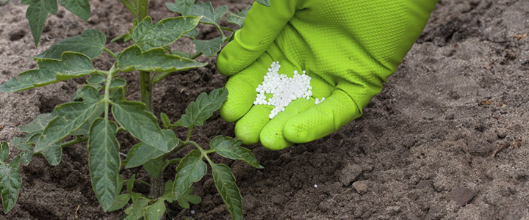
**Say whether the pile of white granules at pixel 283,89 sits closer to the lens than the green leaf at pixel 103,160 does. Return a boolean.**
false

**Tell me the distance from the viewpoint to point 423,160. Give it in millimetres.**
739 millimetres

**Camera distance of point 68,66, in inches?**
24.0 inches

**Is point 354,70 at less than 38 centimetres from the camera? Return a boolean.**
false

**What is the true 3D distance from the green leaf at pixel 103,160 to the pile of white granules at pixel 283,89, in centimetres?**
25.0 centimetres

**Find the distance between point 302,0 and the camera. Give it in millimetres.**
742 millimetres

